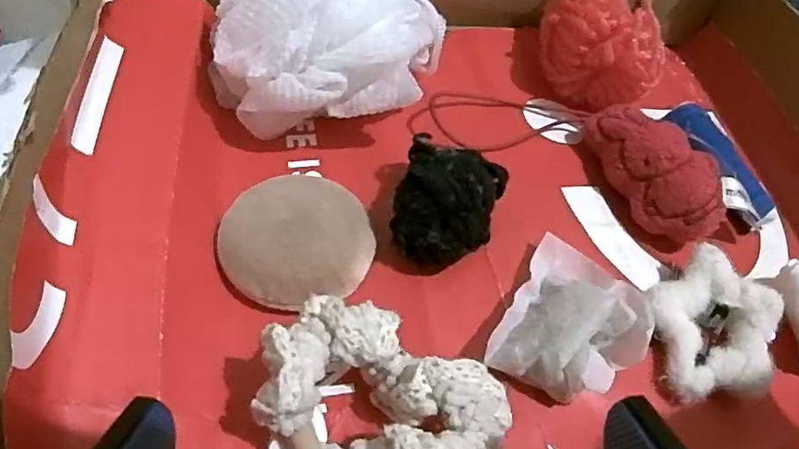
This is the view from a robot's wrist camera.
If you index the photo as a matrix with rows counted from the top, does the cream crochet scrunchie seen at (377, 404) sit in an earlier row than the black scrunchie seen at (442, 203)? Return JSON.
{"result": "no"}
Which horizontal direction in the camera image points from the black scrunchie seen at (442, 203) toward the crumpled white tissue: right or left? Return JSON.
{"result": "right"}
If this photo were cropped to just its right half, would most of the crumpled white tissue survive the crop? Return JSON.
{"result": "yes"}
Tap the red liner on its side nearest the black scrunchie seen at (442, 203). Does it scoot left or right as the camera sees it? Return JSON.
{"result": "left"}
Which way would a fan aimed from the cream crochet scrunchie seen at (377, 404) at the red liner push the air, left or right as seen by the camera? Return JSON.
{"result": "left"}
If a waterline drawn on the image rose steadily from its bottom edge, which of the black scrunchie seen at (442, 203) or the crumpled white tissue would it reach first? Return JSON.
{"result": "the crumpled white tissue"}
